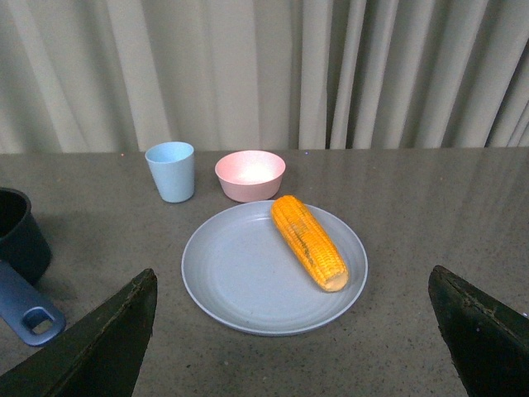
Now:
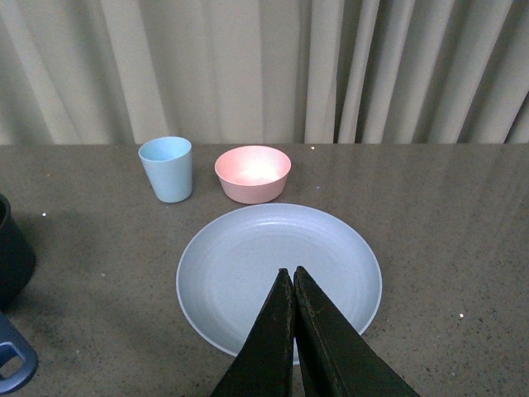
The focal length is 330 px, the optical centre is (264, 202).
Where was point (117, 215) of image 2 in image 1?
[125, 214]
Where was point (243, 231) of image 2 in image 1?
[242, 226]
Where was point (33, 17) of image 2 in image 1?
[49, 36]
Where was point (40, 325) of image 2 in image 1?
[58, 308]
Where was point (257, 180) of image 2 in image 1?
[254, 181]
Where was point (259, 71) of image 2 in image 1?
[255, 82]
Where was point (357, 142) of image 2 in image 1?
[348, 148]
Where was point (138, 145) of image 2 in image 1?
[142, 152]
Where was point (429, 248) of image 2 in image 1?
[413, 239]
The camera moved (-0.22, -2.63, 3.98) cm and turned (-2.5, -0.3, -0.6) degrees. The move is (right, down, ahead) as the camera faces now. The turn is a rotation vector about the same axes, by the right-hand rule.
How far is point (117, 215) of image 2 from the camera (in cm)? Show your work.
Same point in image 1: (125, 214)
Lens distortion: small
Corrected for the turn = (125, 214) rotated by (2.5, 0.3, 0.6) degrees = (127, 198)
Shift in y = 198 − 215 = -17 px
Pixels from centre = 198 − 202 = -4 px
Depth = (focal length × move down − pixels from centre × move ahead) ÷ shift = (330 × (-2.63) − (-4) × 3.98) ÷ (-17) = (-867.9 − (-15.92)) ÷ (-17) = -851.98 ÷ (-17) = 50.1 cm
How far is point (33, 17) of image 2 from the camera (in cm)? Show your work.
Same point in image 1: (49, 36)
Lens distortion: small
Corrected for the turn = (49, 36) rotated by (2.5, 0.3, 0.6) degrees = (48, 16)
Shift in x = 48 − 33 = 15 px
Pixels from centre = 48 − 264 = -216 px
Depth = (focal length × move right − pixels from centre × move ahead) ÷ shift = (330 × (-0.22) − (-216) × 3.98) ÷ 15 = (-72.6 − (-859.68)) ÷ 15 = 787.08 ÷ 15 = 52.5 cm
